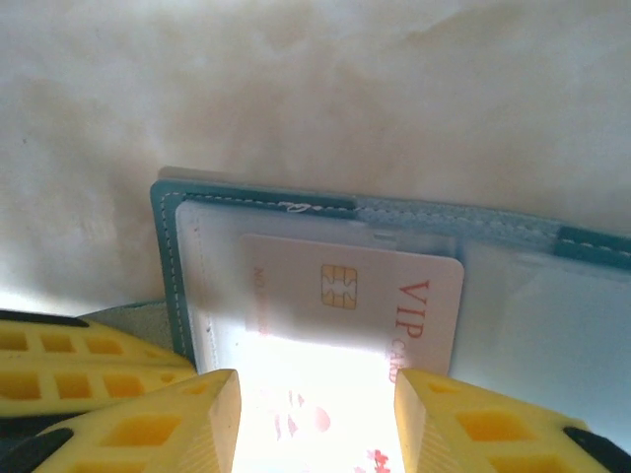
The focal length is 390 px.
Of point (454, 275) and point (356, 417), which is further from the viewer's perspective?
point (356, 417)

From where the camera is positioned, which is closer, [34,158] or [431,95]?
[431,95]

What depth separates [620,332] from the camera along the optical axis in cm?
8.4

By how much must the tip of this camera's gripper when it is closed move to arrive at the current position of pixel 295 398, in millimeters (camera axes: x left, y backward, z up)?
(7, -22, -12)

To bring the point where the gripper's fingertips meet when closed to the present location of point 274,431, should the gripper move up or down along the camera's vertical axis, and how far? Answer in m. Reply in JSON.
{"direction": "down", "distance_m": 0.026}

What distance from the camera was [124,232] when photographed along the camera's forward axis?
4.83 inches

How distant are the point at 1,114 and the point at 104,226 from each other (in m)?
0.046

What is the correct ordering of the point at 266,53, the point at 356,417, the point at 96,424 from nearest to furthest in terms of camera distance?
the point at 96,424 < the point at 266,53 < the point at 356,417

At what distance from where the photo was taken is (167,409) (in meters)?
0.070

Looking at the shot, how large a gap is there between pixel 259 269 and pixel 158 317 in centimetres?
4.7

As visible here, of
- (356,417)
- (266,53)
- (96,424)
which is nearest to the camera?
(96,424)

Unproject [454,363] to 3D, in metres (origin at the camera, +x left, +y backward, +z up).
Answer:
(-0.034, -0.096, -0.030)

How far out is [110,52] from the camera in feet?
0.326

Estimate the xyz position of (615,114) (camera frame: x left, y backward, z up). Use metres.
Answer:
(-0.056, -0.071, 0.023)

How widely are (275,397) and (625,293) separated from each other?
0.307ft

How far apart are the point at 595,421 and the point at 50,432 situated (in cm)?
11.4

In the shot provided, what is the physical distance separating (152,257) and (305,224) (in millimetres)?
57

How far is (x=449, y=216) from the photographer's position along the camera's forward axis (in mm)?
87

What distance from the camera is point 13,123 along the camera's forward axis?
0.120 m

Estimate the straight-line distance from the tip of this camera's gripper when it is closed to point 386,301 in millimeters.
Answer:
27

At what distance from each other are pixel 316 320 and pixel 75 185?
0.088m

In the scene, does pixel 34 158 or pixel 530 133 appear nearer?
pixel 530 133

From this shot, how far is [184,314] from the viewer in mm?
119

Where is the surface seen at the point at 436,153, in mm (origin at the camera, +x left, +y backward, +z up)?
(-26, -84, 19)

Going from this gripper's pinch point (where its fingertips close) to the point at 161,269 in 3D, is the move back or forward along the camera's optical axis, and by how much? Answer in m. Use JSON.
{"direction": "forward", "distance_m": 0.031}

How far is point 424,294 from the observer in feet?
0.300

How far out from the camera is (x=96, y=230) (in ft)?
0.415
